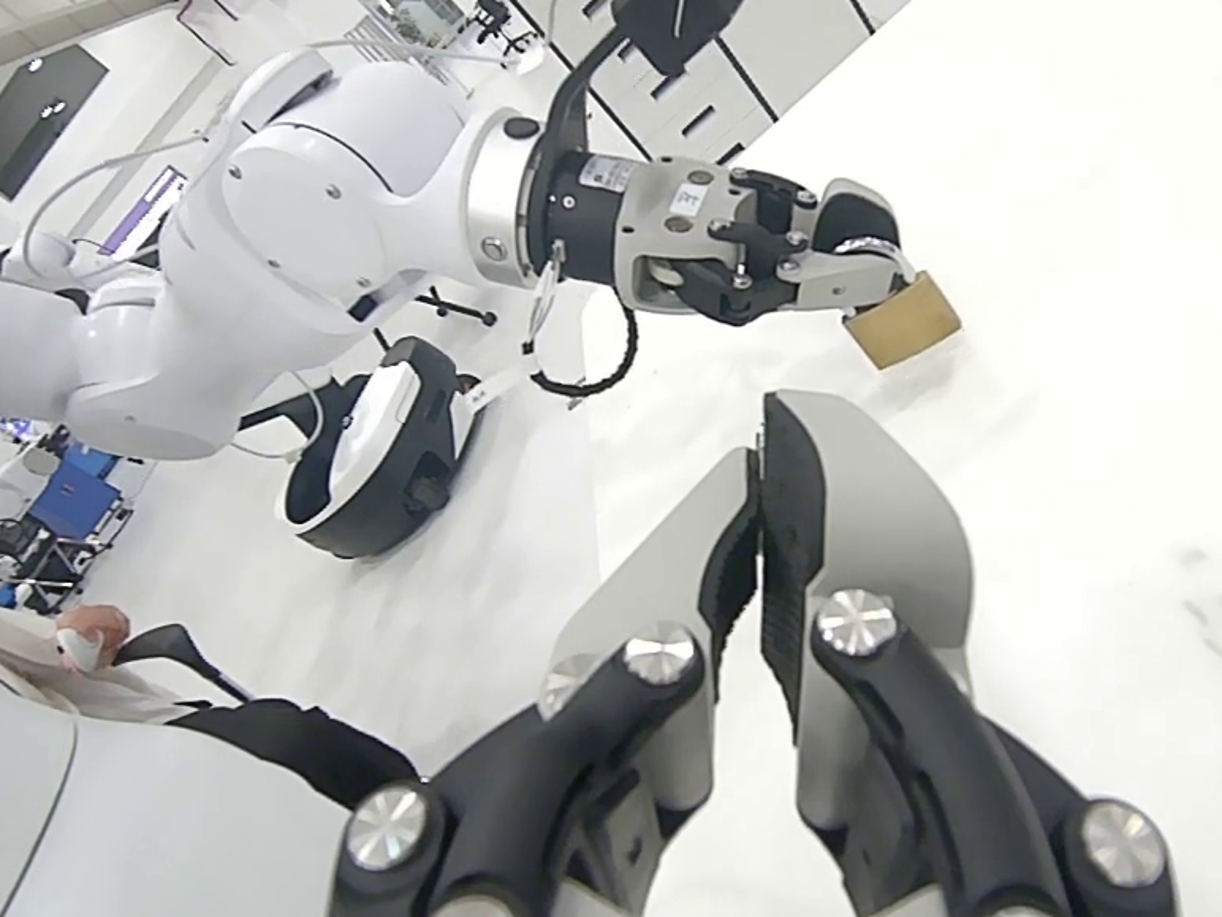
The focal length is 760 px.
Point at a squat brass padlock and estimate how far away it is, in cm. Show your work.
Location: (906, 319)
Endpoints: (862, 351), (945, 298)
Span in pixels = sqrt((945 - 862)^2 + (351 - 298)^2) = 98 px
True span: about 4.4 cm
Depth = focal length * true span / span in pixels = 760 * 4.4 / 98 = 34.1 cm
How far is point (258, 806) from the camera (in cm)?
41.6
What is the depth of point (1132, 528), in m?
0.248
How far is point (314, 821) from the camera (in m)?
0.441
